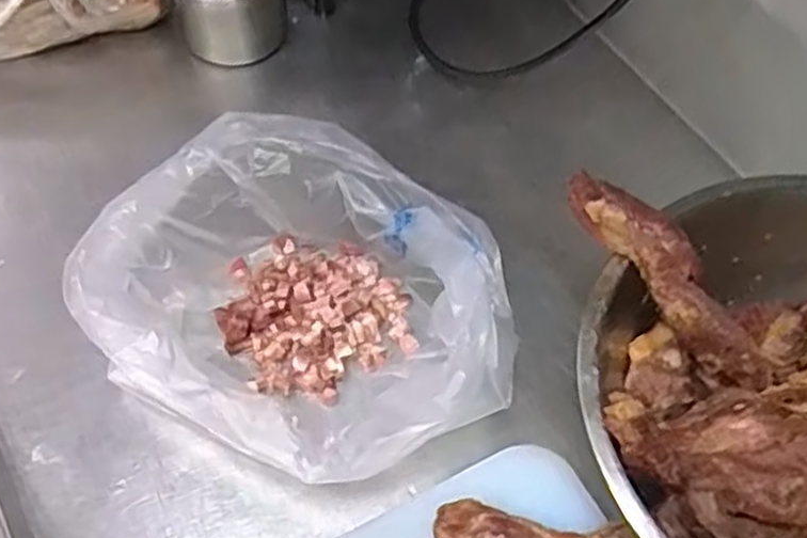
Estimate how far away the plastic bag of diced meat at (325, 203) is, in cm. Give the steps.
Edge pixels: (139, 179), (497, 414)
Physical size: about 31.1 cm
Apparent size = sqrt((497 - 139)^2 + (414 - 179)^2) = 428 px
Focal length: about 780 px
Distance from the camera = focal length * physical size / apparent size = 780 * 31.1 / 428 = 56.7 cm
